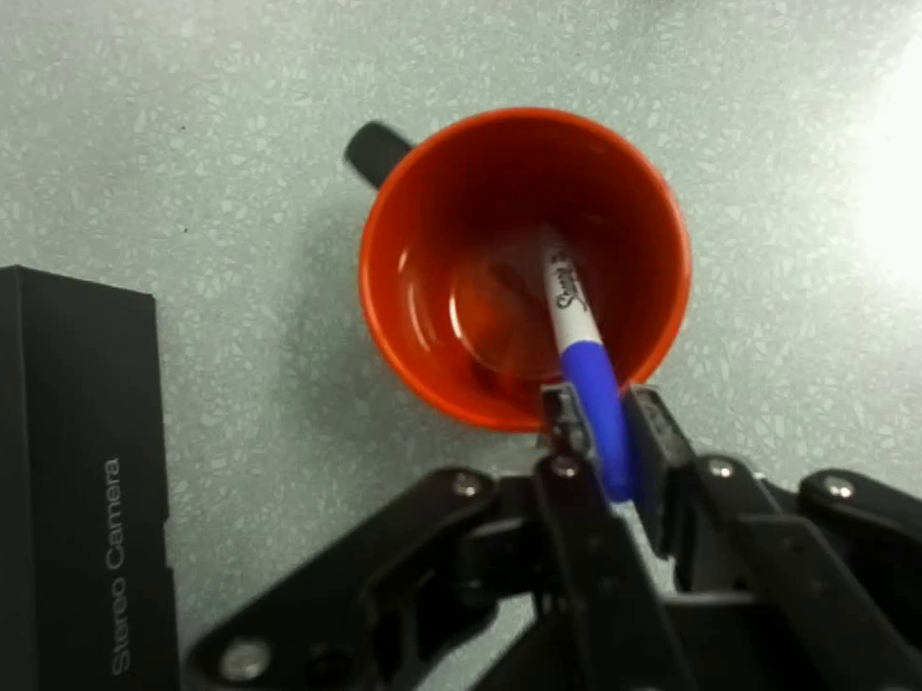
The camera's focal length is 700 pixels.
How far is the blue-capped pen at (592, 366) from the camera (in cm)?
17.1
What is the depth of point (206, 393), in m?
0.288
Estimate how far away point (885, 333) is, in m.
0.253
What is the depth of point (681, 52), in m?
0.269
